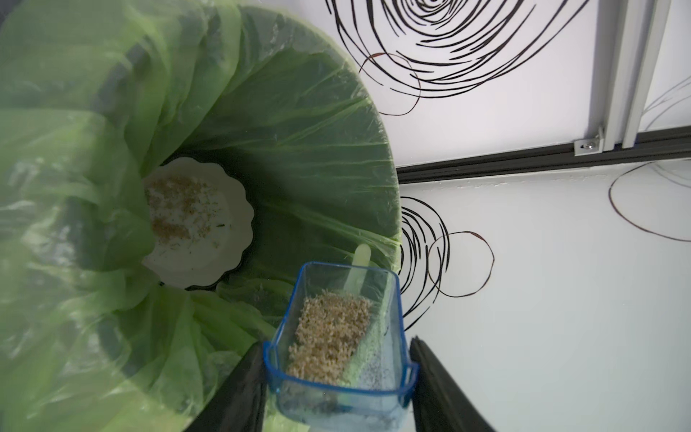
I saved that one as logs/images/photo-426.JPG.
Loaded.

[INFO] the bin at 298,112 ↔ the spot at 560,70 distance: 0.373 meters.
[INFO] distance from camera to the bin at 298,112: 0.192 meters.
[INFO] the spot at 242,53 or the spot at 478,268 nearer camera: The spot at 242,53.
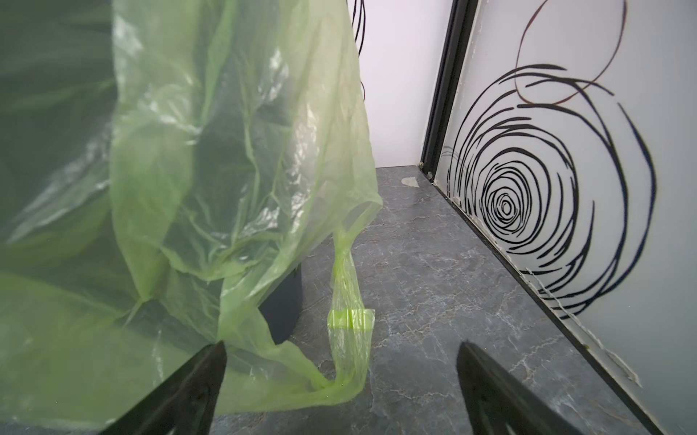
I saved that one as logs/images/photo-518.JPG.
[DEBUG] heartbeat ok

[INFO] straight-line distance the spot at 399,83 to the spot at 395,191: 0.198 meters.
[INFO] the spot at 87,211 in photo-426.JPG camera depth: 0.071 meters.
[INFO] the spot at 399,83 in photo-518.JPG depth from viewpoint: 0.467 meters.
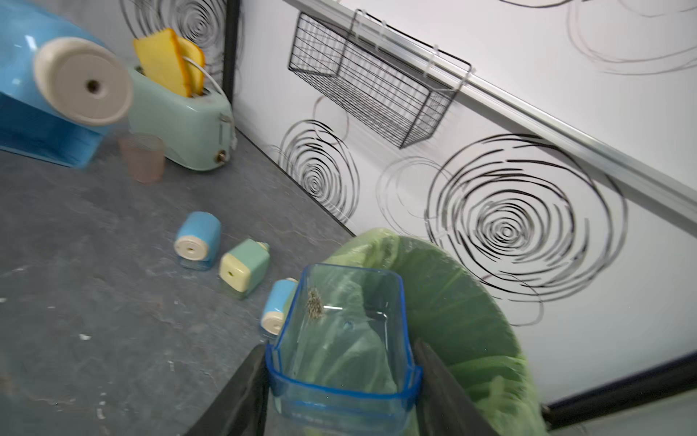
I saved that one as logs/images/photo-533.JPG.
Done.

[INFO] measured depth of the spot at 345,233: 0.675 meters.
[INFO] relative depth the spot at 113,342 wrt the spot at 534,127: -0.063 meters.
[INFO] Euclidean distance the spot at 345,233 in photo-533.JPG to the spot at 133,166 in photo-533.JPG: 0.498 meters.
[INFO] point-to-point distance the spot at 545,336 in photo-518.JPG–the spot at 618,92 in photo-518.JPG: 0.224 meters.
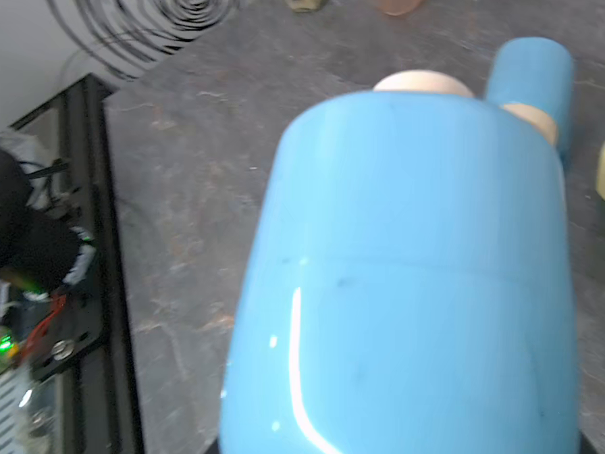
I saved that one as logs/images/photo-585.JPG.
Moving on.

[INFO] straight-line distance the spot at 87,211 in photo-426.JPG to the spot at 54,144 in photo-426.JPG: 0.018 meters.
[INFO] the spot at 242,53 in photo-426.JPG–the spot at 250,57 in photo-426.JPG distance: 0.005 meters.
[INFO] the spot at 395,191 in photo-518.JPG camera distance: 0.441 meters.
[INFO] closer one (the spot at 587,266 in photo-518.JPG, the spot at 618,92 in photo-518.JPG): The spot at 618,92 in photo-518.JPG.
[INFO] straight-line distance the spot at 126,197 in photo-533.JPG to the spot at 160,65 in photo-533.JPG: 0.280 meters.
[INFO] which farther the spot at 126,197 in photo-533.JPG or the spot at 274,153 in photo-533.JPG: The spot at 274,153 in photo-533.JPG.
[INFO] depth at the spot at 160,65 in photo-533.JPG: 0.533 meters.
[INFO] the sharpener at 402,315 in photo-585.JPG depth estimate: 0.056 meters.
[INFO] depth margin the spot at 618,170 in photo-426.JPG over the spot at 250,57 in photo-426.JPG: 0.255 meters.
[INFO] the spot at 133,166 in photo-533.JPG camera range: 0.511 meters.
